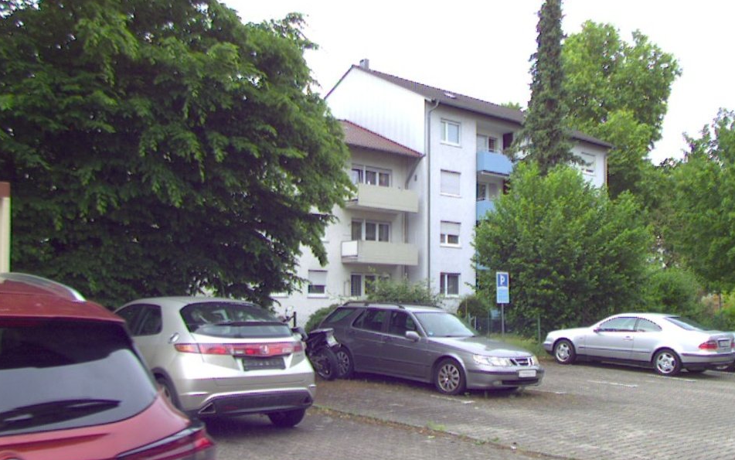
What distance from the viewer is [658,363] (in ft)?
58.5

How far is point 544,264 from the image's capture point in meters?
21.1

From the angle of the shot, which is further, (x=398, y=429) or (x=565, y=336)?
(x=565, y=336)

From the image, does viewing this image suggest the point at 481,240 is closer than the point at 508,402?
No

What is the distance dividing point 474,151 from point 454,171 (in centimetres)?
195

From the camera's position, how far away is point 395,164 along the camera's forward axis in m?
42.7

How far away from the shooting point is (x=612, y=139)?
59435mm

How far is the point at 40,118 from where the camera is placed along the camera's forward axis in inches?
416

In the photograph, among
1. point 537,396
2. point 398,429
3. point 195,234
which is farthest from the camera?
point 195,234

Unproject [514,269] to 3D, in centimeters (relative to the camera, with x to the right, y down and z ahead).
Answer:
(425, 111, 2241)

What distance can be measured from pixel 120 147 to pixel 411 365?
5908 millimetres

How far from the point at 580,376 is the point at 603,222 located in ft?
23.6

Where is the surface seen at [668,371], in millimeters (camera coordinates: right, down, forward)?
(6830, 3106, 17444)

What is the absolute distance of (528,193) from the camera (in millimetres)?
23571

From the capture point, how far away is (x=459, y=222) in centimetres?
4387

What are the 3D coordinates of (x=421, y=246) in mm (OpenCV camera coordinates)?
(2928, 878, 41925)

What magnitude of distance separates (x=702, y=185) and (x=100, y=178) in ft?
92.5

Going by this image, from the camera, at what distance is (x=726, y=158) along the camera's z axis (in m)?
32.7

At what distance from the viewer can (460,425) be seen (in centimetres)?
946

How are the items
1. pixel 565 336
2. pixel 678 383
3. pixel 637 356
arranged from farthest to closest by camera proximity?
pixel 565 336
pixel 637 356
pixel 678 383

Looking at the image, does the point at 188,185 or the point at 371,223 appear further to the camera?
the point at 371,223

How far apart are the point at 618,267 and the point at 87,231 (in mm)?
15109

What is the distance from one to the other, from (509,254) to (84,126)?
14.3 meters
